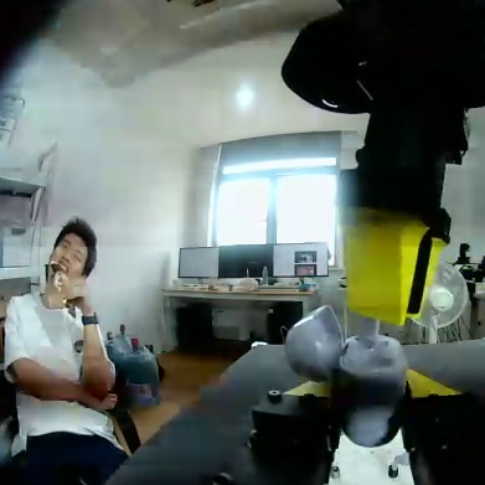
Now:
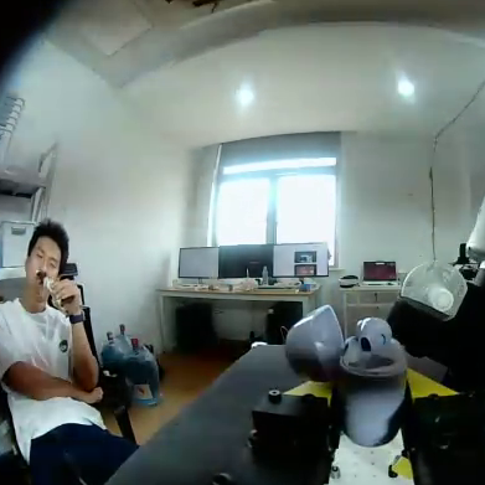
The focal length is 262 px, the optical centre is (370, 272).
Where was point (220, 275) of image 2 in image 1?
[220, 275]
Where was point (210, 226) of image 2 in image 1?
[210, 226]
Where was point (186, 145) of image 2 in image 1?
[186, 145]
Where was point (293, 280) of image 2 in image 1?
[293, 280]
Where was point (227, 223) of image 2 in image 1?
[227, 223]
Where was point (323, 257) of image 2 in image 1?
[323, 257]
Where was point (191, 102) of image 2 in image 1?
[191, 102]
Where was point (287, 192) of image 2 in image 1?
[287, 192]
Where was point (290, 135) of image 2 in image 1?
[290, 135]
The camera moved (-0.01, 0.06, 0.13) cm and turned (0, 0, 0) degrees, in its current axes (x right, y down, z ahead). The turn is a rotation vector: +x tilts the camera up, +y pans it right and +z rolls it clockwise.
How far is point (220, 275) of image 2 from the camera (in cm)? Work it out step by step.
In image 1: (220, 275)
Lens distortion: too large to triangulate
Estimated depth ≈ 238.5 cm
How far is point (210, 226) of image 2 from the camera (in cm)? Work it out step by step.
In image 1: (210, 226)
Lens distortion: too large to triangulate
Estimated depth ≈ 270.7 cm
